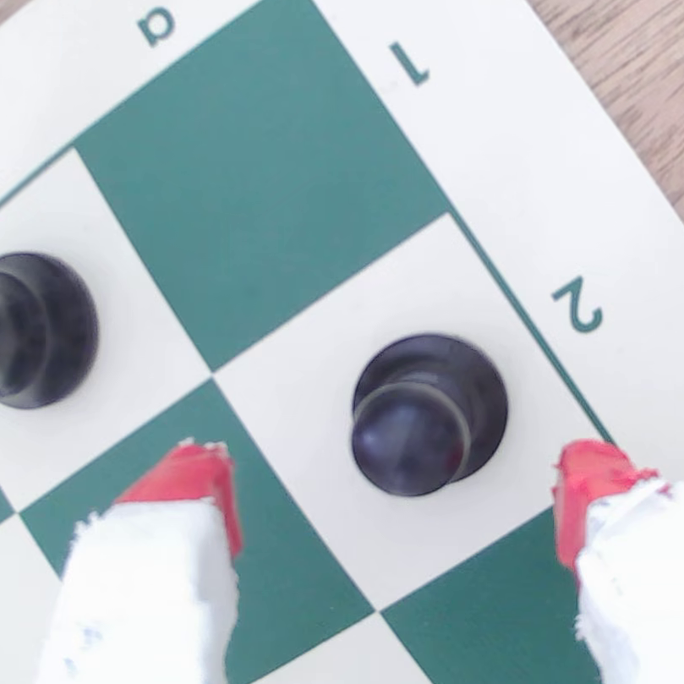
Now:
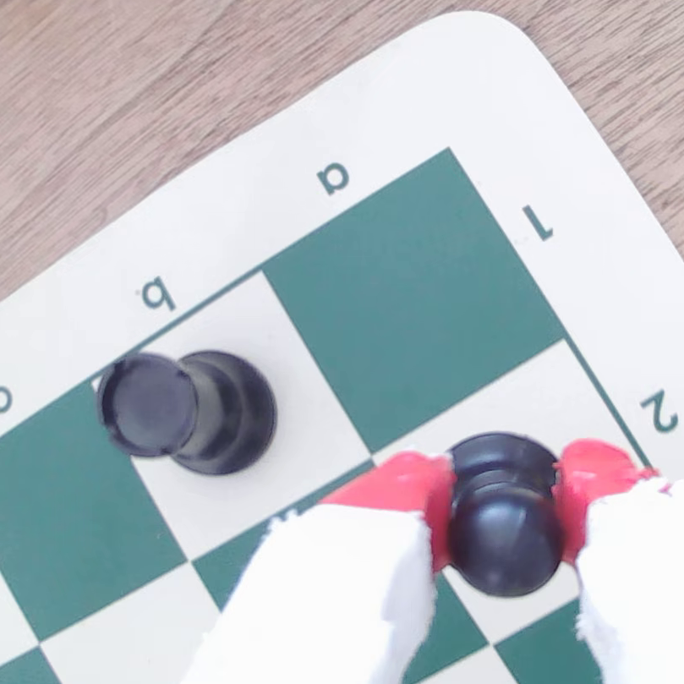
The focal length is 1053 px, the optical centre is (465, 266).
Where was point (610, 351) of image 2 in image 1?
[509, 227]
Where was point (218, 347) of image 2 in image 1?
[28, 248]
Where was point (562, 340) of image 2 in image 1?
[446, 214]
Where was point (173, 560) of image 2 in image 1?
[0, 511]
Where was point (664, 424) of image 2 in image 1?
[584, 321]
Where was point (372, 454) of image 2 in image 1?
[213, 371]
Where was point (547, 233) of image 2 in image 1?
[421, 77]
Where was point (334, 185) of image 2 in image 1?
[157, 34]
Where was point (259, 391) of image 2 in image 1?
[72, 299]
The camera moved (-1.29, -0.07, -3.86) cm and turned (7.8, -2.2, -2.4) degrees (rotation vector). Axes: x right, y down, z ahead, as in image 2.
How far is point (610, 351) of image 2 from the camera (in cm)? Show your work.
Same point in image 1: (509, 227)
Lens distortion: small
Corrected for the turn = (509, 227) rotated by (-7.8, 2.2, 2.4) degrees = (549, 374)
Disparity in x = 549 - 610 = -61 px
Pixels from centre = 549 - 465 = 84 px
Depth = (focal length · move right - pixels from centre · move ahead) / disparity = (1053 · (-1.29) - 84 · (-3.86)) / (-61) = (-1358.37 - (-324.24)) / (-61) = -1034.13 / (-61) = 17.0 cm
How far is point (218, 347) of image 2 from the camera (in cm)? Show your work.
Same point in image 1: (28, 248)
Lens distortion: too large to triangulate
Estimated depth ≈ 17.1 cm
